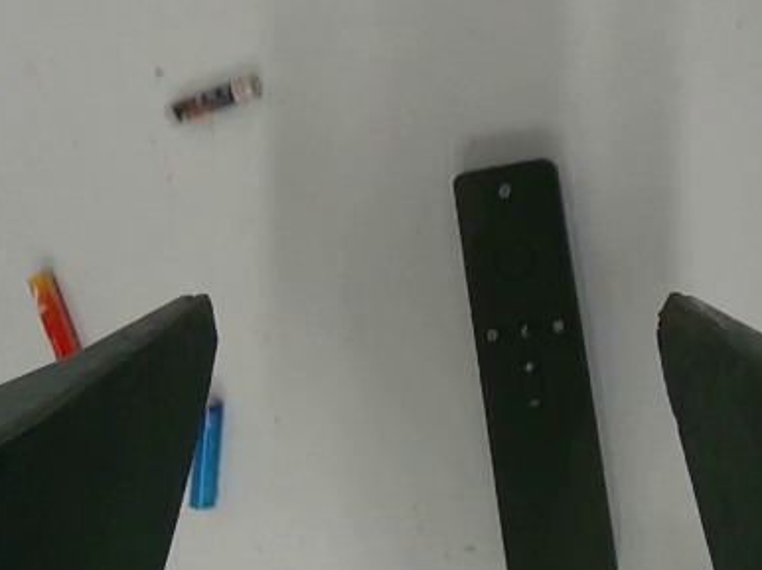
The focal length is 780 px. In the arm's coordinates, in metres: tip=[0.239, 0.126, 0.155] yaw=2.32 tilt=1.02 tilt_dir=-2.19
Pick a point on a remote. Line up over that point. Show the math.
Remote: pixel (522, 288)
Going straight down, the gripper lands at: (553, 304)
Gap right in the picture ≈ -0.011 m
Gap up in the picture ≈ 0.006 m
Picture right, in the arm's axes = (cos(yaw), sin(yaw)) = (cos(2.32), sin(2.32)) = (-0.681, 0.732)
Picture up, in the arm's axes = (-sin(yaw), cos(yaw)) = (-0.732, -0.681)
Move = gap right × picture right + gap up × picture up = -0.011 × (-0.681, 0.732) + 0.006 × (-0.732, -0.681) = (0.003, -0.012) m
New position = tip + move = (0.239, 0.126) + (0.003, -0.012) = (0.242, 0.114) m
Length of the move = √(0.003² + (-0.012)²) = 0.012 m
Lined up before the move (within 0.02 m)? 0.012 < 0.02, so yes
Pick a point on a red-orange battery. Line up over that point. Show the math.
Red-orange battery: pixel (52, 312)
Going straight down, the gripper lands at: (553, 304)
Gap right in the picture ≈ -0.222 m
Gap up in the picture ≈ -0.004 m
Picture right, in the arm's axes = (cos(yaw), sin(yaw)) = (cos(2.32), sin(2.32)) = (-0.681, 0.732)
Picture up, in the arm's axes = (-sin(yaw), cos(yaw)) = (-0.732, -0.681)
Move = gap right × picture right + gap up × picture up = -0.222 × (-0.681, 0.732) + (-0.004) × (-0.732, -0.681) = (0.154, -0.160) m
New position = tip + move = (0.239, 0.126) + (0.154, -0.160) = (0.393, -0.034) m
Length of the move = √(0.154² + (-0.160)²) = 0.222 m
Lined up before the move (within 0.02 m)? 0.222 ≥ 0.02, so no
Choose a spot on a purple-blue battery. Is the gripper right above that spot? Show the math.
Purple-blue battery: pixel (202, 496)
Going straight down, the gripper lands at: (553, 304)
Gap right in the picture ≈ -0.146 m
Gap up in the picture ≈ -0.077 m
Picture right, in the arm's axes = (cos(yaw), sin(yaw)) = (cos(2.32), sin(2.32)) = (-0.681, 0.732)
Picture up, in the arm's axes = (-sin(yaw), cos(yaw)) = (-0.732, -0.681)
Move = gap right × picture right + gap up × picture up = -0.146 × (-0.681, 0.732) + (-0.077) × (-0.732, -0.681) = (0.156, -0.054) m
New position = tip + move = (0.239, 0.126) + (0.156, -0.054) = (0.395, 0.072) m
Length of the move = √(0.156² + (-0.054)²) = 0.165 m
Lined up (within 0.02 m)? 0.165 ≥ 0.02, so no
